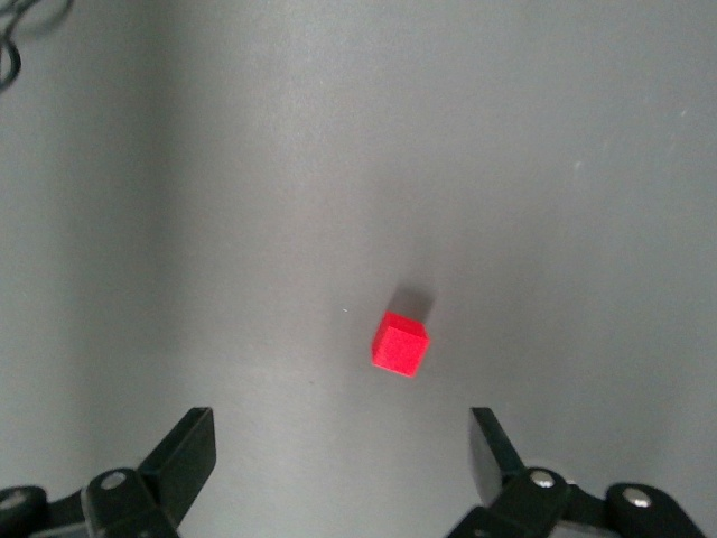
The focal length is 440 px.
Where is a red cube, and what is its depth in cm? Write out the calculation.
Position in the image: (401, 341)
Endpoints: (391, 370), (409, 319)
Span in pixels = √((409 − 391)² + (370 − 319)²) = 54 px
Physical span ≈ 4.4 cm
Distance from the camera = focal length × physical span / span in pixels = 440 × 4.4 / 54 = 35.9 cm
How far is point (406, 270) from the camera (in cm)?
35.8
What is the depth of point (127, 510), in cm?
9.3
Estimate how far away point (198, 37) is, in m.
0.309
